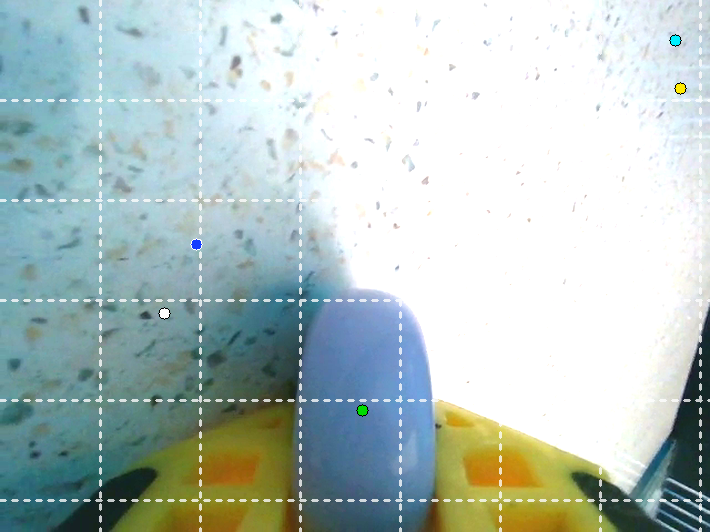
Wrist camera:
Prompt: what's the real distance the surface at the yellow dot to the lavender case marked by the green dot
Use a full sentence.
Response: The surface at the yellow dot and the lavender case marked by the green dot are 0.253 meters apart.

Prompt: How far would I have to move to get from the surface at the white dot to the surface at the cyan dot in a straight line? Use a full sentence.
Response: The distance separating the surface at the white dot and the surface at the cyan dot is roughly 0.240 meters.

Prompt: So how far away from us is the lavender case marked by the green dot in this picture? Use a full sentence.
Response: The range from the camera to the lavender case marked by the green dot is 0.055 meters.

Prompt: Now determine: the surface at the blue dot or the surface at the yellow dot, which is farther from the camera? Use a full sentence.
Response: For the surface at the blue dot versus the surface at the yellow dot, the deeper object is the surface at the yellow dot.

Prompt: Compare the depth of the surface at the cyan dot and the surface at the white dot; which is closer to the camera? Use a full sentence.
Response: Between the surface at the white dot and the surface at the cyan dot, the nearer to the camera turns out to be the surface at the white dot.

